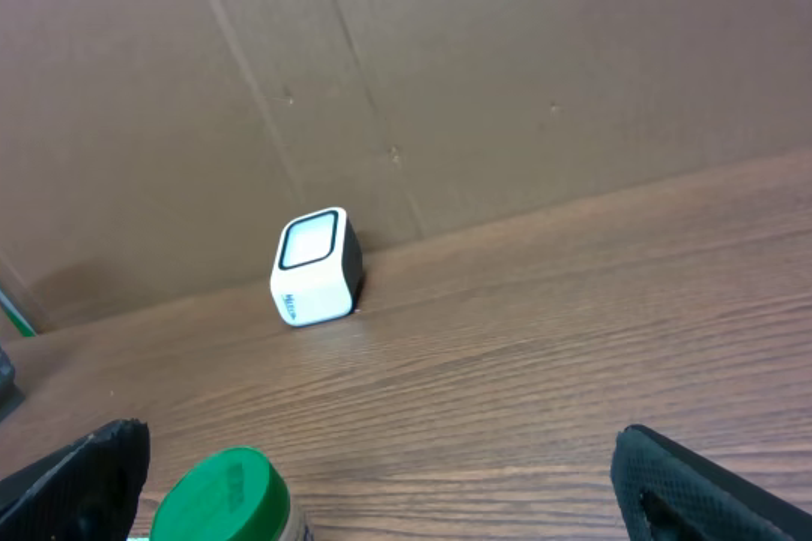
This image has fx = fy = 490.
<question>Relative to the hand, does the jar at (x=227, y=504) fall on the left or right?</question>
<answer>left</answer>
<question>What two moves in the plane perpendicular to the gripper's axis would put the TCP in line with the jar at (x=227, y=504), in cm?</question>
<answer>left by 7.6 cm and down by 13.3 cm</answer>
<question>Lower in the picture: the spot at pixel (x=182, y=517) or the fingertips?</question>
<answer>the spot at pixel (x=182, y=517)</answer>
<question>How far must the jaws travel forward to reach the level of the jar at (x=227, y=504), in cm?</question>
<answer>roughly 9.6 cm</answer>
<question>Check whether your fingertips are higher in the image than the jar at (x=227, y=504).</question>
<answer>yes</answer>
